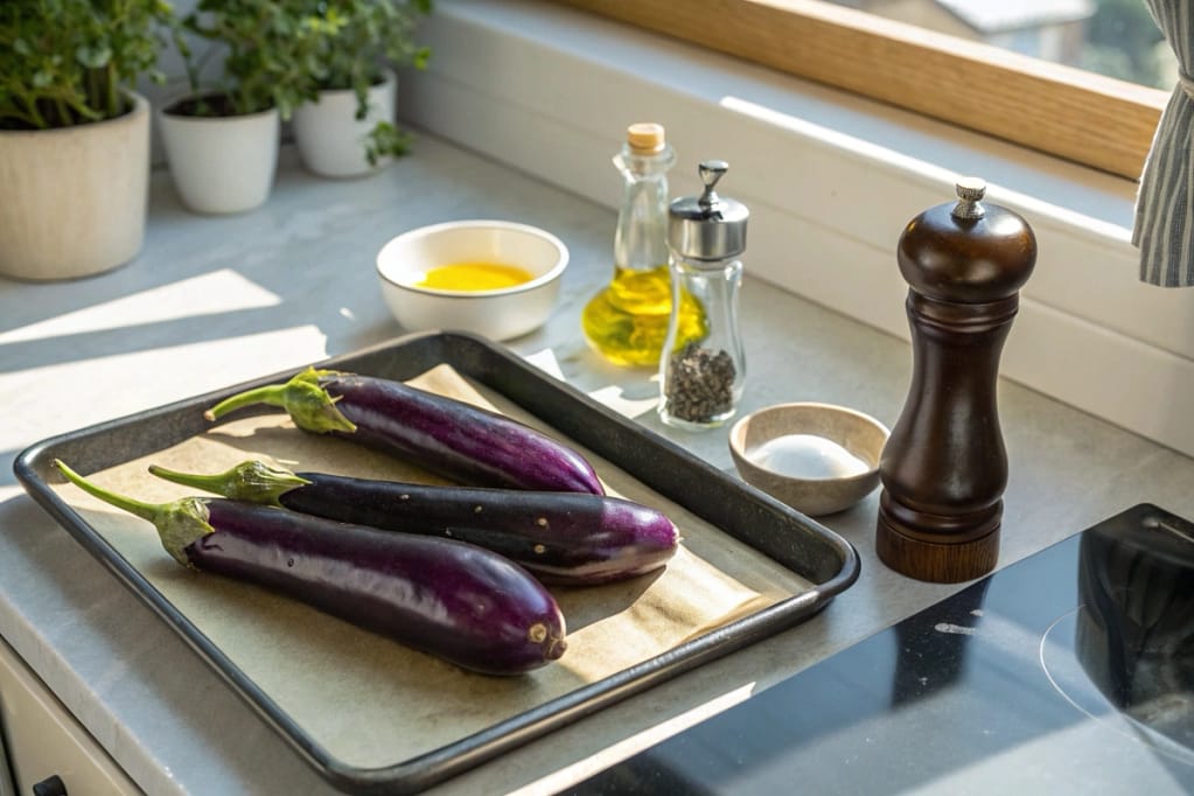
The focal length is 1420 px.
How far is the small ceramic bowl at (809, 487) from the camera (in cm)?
101.9
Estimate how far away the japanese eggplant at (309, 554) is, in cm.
83.3
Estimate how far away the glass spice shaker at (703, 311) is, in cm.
112.0
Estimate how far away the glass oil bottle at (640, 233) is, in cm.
121.1
